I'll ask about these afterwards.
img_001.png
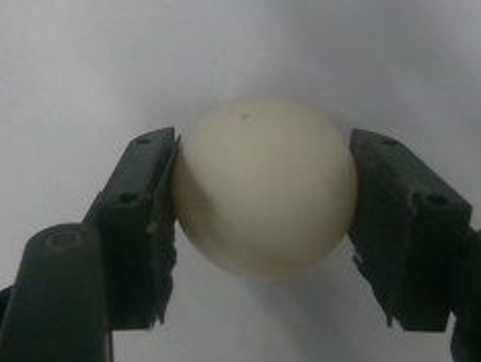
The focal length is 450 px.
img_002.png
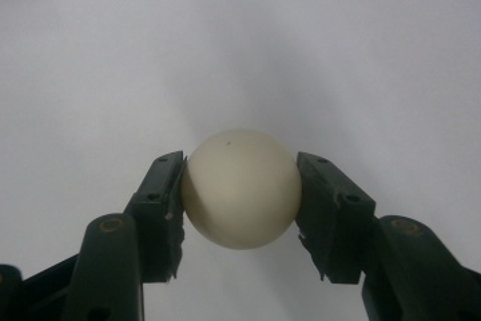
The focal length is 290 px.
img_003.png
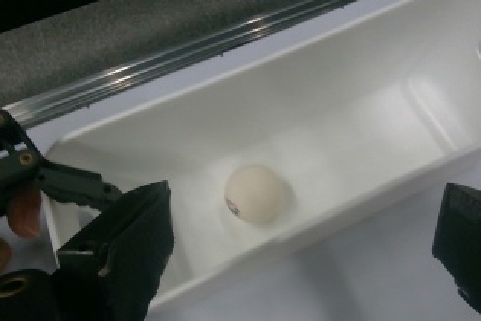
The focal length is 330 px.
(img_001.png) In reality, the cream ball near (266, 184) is 3.2 centimeters wide.
